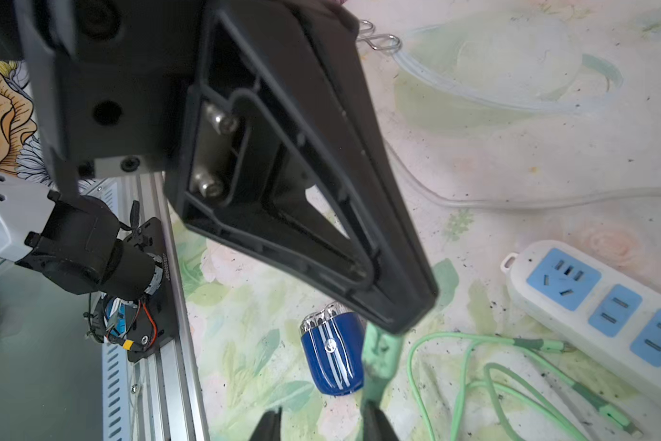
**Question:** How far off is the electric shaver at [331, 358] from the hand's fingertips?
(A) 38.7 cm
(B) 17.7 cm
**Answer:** B

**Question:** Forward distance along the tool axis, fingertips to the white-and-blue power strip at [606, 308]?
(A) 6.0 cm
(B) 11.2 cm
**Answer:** B

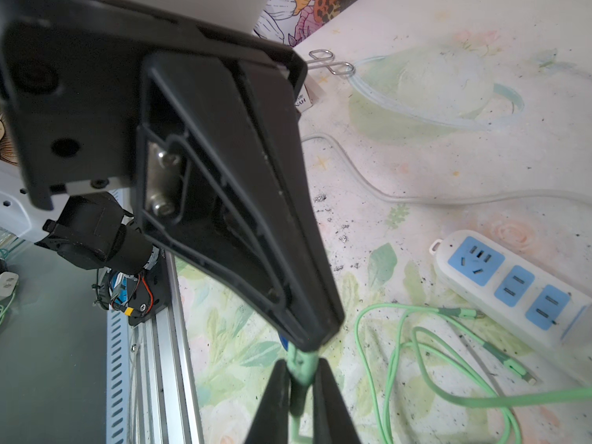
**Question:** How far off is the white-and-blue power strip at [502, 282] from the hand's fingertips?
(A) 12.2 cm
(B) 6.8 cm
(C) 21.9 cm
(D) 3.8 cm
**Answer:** C

